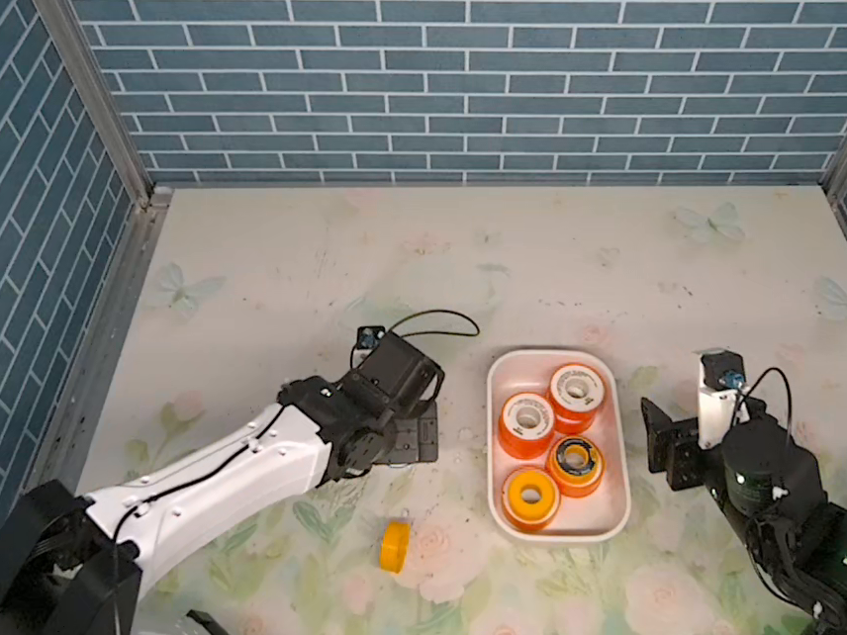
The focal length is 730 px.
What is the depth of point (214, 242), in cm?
116.2
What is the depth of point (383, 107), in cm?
115.1
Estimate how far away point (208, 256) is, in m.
1.148
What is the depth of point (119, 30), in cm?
104.4
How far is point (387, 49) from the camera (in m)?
1.069
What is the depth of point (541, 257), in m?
1.146
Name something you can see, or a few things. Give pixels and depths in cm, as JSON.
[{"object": "small yellow tape roll", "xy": [394, 550], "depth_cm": 81.0}]
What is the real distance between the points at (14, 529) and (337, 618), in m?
0.464
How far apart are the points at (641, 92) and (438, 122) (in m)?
0.321
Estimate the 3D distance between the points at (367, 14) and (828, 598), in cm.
86.7
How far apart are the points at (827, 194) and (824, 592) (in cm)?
85.5
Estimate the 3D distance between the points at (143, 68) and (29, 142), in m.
0.211
